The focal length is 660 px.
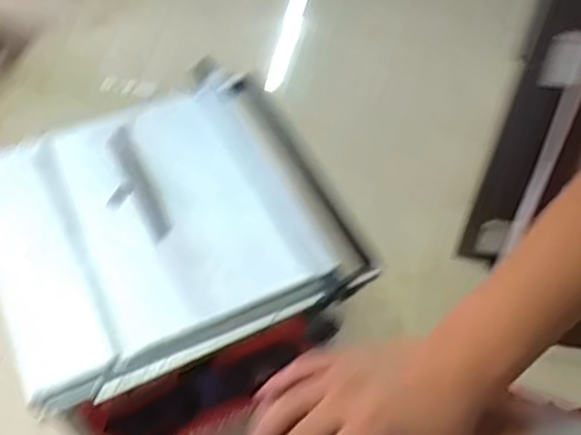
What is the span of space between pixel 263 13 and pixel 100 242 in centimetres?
124.0

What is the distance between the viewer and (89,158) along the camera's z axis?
88.0cm

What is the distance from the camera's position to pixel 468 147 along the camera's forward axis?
124.8 centimetres

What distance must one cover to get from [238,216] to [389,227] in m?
0.579

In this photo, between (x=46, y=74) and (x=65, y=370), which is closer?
(x=65, y=370)

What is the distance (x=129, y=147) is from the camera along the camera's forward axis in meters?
0.900

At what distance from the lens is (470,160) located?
4.125 ft

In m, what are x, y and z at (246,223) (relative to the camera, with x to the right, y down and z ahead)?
(-0.056, 0.008, 0.847)

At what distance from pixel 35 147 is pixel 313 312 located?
43.7 centimetres

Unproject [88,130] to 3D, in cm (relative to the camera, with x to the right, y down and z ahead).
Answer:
(-27.5, -11.8, 91.7)

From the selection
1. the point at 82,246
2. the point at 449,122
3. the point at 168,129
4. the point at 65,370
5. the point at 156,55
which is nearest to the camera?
the point at 65,370

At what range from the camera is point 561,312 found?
1.366 feet

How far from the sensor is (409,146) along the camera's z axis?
1.287 meters

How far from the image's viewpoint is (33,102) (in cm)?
137.8

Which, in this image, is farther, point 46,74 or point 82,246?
point 46,74

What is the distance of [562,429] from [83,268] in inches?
22.93

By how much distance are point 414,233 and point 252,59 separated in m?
0.866

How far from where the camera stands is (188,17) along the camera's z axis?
1853mm

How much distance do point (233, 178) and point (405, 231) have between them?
0.575 m

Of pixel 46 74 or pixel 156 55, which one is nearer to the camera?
pixel 46 74

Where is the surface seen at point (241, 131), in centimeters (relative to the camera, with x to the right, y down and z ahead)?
(-6.9, -12.1, 93.4)

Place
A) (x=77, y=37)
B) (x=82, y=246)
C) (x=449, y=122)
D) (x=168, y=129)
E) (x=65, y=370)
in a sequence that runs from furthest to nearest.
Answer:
(x=77, y=37)
(x=449, y=122)
(x=168, y=129)
(x=82, y=246)
(x=65, y=370)

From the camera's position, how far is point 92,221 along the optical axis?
0.846m
